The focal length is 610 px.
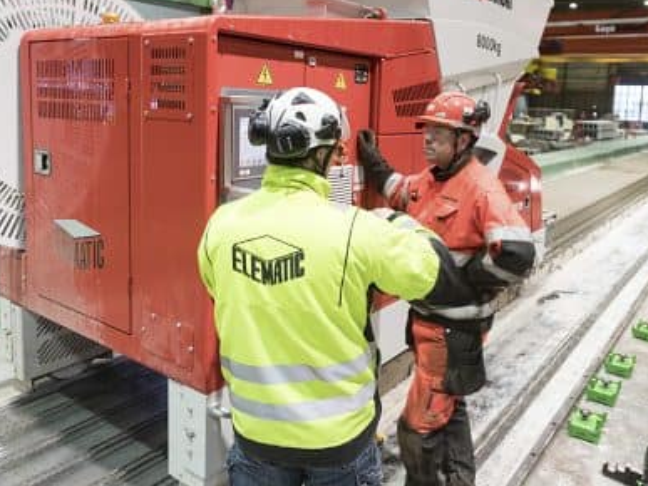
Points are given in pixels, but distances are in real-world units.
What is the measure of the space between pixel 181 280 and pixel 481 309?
0.97 m

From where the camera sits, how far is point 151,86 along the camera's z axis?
6.52 feet

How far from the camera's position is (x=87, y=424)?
2551mm

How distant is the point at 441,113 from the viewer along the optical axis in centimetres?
206

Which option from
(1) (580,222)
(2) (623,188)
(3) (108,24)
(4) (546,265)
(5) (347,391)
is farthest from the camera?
(2) (623,188)

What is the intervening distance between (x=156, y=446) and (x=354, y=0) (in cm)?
209

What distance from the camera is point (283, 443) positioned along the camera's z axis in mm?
1373

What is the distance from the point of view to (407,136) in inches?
107

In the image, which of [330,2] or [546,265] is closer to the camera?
[330,2]

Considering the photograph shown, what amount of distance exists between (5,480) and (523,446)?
6.86 feet

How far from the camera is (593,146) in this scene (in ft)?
44.0

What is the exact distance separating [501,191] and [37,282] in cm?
191

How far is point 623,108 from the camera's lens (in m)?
30.6

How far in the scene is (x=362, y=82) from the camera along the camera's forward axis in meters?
2.46

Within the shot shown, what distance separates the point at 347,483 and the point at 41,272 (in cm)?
172

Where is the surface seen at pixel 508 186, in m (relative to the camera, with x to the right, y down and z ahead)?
(1.06, -0.32, 3.40)

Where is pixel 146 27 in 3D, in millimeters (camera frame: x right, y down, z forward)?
(-564, -693, 1978)

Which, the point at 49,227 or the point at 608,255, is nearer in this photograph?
the point at 49,227

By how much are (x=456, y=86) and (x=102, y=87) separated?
1649 millimetres

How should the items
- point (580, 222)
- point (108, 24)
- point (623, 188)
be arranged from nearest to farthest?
point (108, 24)
point (580, 222)
point (623, 188)

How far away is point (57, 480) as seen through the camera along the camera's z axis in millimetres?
2222

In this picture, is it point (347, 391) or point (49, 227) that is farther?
point (49, 227)

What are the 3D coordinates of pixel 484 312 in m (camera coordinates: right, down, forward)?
(0.54, 0.23, 1.99)
